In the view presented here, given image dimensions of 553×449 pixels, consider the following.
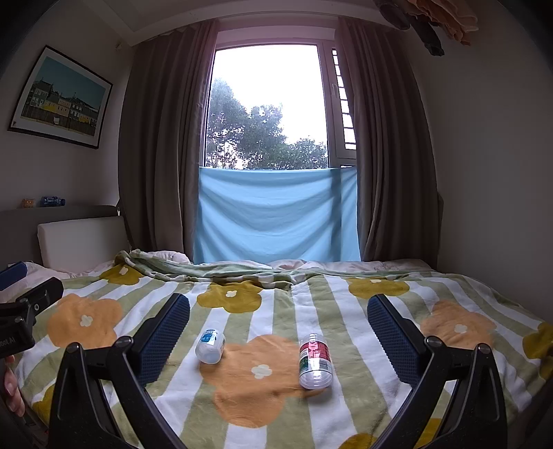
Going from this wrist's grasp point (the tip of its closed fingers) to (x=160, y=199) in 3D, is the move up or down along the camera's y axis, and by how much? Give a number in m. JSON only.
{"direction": "up", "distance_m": 0.242}

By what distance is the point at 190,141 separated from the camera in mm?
1107

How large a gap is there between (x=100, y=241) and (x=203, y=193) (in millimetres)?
712

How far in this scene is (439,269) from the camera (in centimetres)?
105.3

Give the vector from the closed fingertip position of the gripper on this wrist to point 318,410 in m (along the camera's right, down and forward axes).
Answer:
(0.070, 0.267, 0.139)

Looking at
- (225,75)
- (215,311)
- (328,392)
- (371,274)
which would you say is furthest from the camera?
(225,75)

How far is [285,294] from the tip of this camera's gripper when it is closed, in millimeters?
662

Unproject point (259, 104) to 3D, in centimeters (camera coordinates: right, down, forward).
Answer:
(-12.9, -92.0, 128.9)

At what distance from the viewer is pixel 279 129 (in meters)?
1.32

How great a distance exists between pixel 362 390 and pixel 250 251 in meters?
1.08

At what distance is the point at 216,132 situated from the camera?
129.2 centimetres

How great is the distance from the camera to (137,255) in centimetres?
85.9

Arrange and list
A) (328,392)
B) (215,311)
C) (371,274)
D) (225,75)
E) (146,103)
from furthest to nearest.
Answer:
(225,75)
(146,103)
(371,274)
(215,311)
(328,392)

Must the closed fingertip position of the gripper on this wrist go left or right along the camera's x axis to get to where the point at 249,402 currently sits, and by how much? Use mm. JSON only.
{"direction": "left", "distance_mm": 53}

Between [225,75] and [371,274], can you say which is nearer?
[371,274]

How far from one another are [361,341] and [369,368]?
4.19 inches

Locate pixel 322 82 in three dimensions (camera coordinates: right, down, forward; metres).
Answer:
(0.336, -1.137, 1.260)

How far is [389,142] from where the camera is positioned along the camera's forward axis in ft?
3.65

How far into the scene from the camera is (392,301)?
0.60 meters

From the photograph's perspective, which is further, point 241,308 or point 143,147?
point 143,147

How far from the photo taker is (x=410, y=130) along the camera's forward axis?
105.7cm

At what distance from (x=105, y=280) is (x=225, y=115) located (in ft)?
4.10

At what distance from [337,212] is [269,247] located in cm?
49.9

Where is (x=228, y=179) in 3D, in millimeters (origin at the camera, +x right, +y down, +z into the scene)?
(-307, -347, 1274)

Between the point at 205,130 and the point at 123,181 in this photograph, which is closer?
the point at 123,181

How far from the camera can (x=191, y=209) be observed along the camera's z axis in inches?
46.78

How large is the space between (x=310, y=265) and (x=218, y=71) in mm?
1537
